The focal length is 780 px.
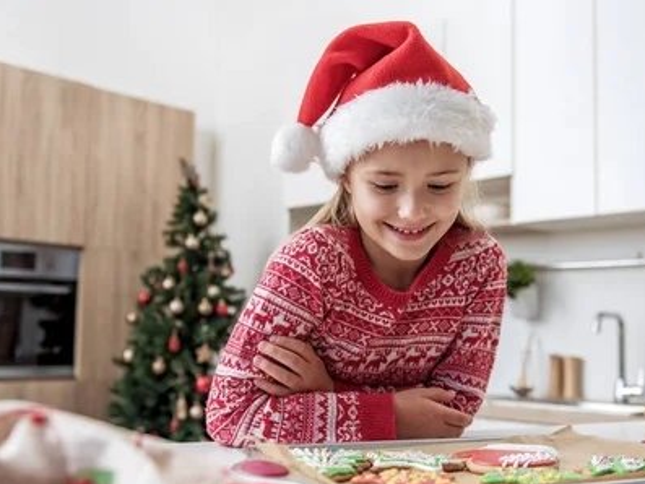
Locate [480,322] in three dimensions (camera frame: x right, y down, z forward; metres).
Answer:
(0.29, 0.15, 1.41)

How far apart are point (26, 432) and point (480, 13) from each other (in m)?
3.16

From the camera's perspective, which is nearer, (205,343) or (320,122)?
(320,122)

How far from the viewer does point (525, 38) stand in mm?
3142

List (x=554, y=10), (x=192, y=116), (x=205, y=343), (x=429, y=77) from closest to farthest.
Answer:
(x=429, y=77) < (x=554, y=10) < (x=205, y=343) < (x=192, y=116)

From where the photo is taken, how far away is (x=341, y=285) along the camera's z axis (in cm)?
133

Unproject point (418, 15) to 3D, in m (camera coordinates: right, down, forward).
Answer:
(0.48, -1.13, 3.94)

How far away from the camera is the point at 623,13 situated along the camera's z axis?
2839mm

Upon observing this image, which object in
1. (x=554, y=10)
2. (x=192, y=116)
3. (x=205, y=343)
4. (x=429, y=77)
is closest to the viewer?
(x=429, y=77)

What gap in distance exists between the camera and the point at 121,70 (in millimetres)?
4501

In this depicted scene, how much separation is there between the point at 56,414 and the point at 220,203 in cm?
447

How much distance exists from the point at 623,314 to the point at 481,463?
2.47 metres

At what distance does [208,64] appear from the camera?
16.4 ft

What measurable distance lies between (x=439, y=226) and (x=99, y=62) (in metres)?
3.54

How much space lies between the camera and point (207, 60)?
5.00m

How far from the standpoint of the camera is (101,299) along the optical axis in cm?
389

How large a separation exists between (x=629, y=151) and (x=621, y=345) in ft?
2.46

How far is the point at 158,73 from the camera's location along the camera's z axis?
4707mm

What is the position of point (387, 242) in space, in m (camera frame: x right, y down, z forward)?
(0.11, 0.00, 1.29)

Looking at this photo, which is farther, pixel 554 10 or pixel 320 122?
pixel 554 10

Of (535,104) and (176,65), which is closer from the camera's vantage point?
(535,104)

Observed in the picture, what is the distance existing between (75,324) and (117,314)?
0.21m

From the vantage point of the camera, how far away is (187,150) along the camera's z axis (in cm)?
436
